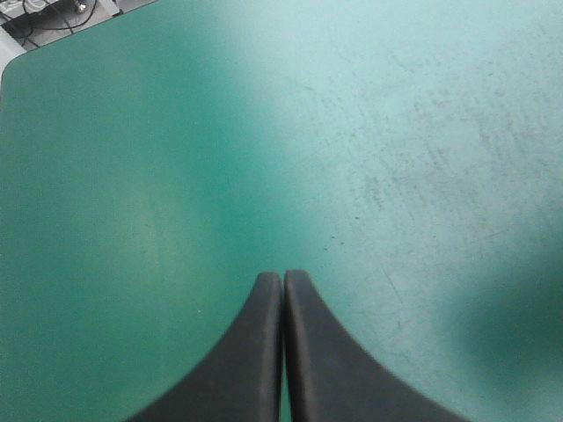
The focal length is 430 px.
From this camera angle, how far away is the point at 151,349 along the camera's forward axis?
0.404 m

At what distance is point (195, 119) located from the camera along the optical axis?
1.705ft

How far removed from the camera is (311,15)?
1.811ft

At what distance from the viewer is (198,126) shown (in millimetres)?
514

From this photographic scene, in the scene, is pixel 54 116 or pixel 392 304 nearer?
pixel 392 304

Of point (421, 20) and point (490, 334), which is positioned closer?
point (490, 334)

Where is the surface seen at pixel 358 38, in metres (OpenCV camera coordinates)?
(0.095, -0.179, 0.518)

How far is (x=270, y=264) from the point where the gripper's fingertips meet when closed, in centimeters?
29.7

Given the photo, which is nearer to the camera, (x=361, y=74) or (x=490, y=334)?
(x=490, y=334)

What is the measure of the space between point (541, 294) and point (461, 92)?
0.211m

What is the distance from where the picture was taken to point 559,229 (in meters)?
0.368

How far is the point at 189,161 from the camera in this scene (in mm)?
493

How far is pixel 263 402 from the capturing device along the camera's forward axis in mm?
63

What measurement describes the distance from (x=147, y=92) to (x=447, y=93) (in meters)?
0.359

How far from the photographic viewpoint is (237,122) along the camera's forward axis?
50.2cm

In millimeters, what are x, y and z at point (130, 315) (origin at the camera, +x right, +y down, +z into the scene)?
(-143, 122, 425)

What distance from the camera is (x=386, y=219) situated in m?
0.408

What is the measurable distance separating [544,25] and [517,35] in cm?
3.0

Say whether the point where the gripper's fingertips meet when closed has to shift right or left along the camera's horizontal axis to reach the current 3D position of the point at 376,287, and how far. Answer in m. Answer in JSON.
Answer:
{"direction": "right", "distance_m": 0.084}

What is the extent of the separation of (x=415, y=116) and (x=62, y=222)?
1.326 feet

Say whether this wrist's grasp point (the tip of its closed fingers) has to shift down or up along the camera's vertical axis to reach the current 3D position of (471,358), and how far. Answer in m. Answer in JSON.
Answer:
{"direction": "down", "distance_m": 0.100}

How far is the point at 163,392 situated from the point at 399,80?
38.9 cm

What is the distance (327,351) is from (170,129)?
1.559ft

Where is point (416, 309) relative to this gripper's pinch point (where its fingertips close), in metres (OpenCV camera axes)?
(0.114, 0.069, 0.246)

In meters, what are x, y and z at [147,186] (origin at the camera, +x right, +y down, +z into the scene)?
(-0.147, -0.003, 0.490)
